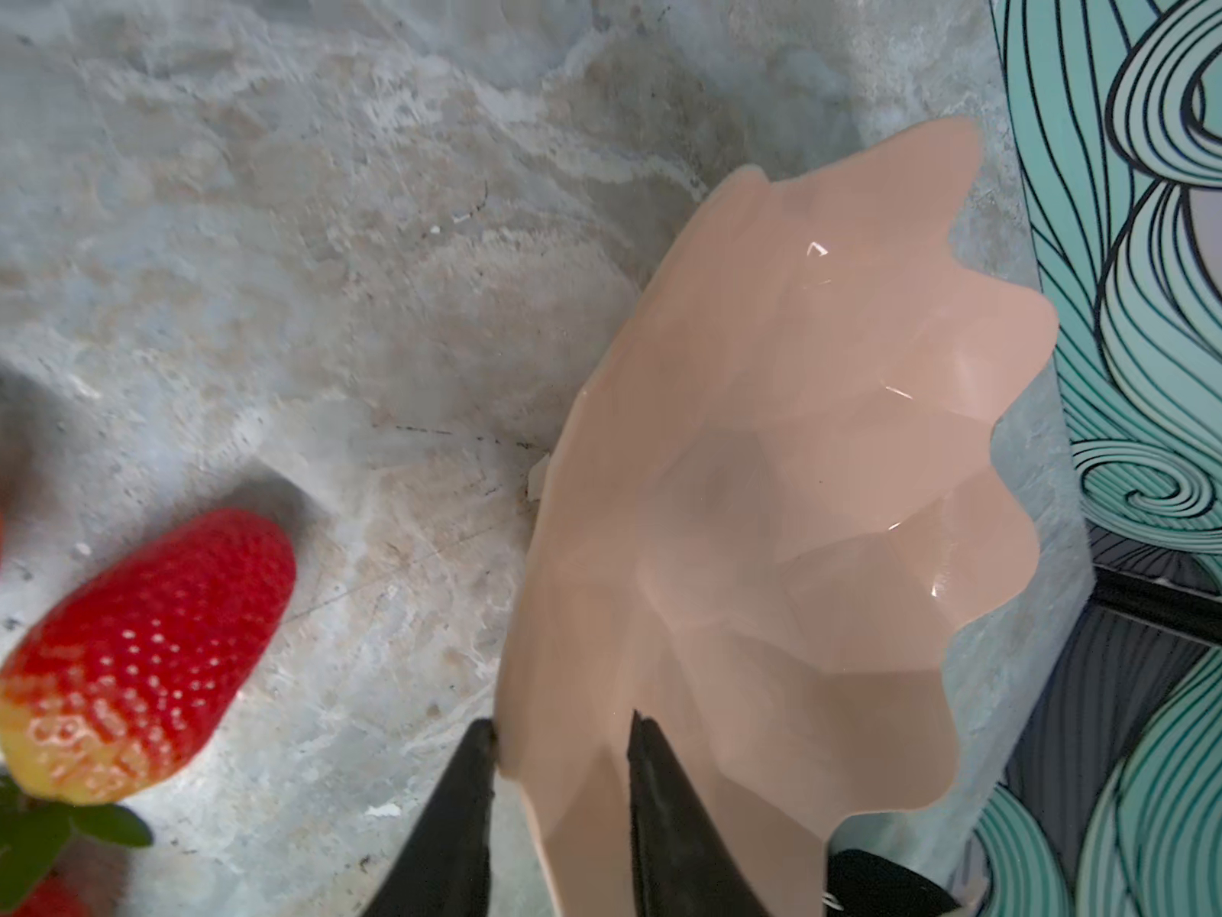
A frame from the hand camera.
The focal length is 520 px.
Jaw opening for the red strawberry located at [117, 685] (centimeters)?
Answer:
I'd put it at 3.9 centimeters.
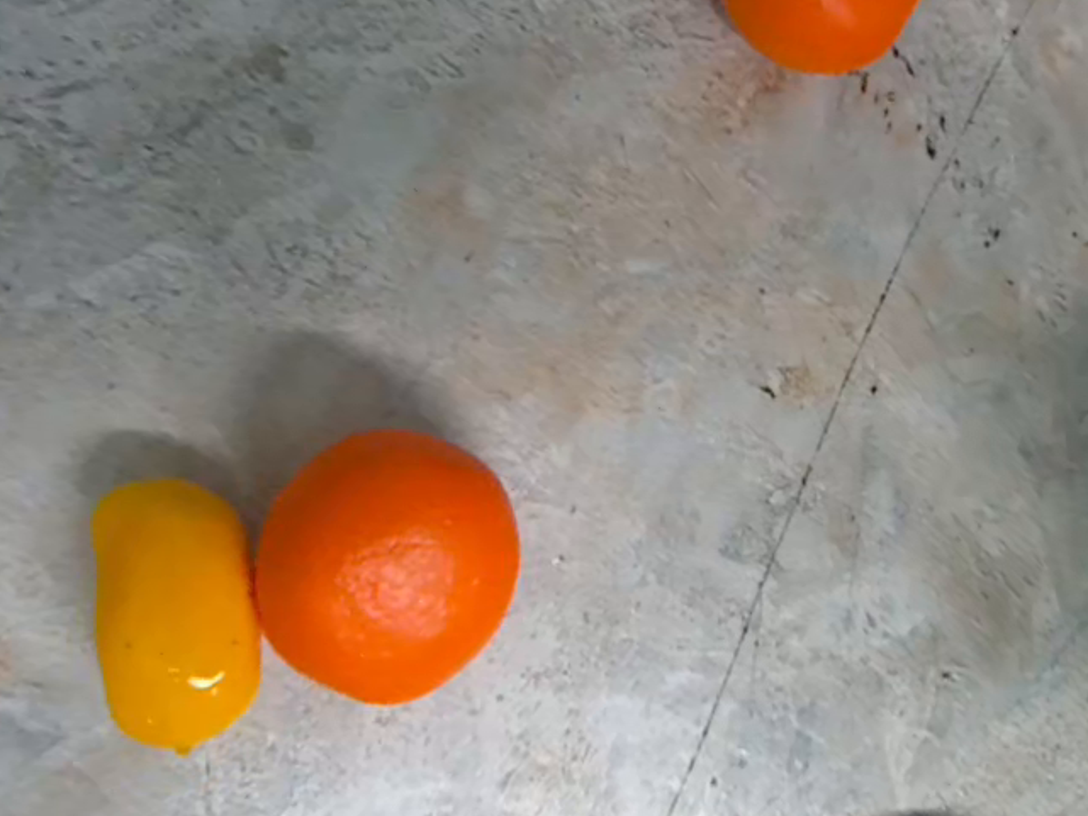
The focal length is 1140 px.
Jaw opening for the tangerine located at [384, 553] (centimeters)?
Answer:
I'd put it at 4.0 centimeters.
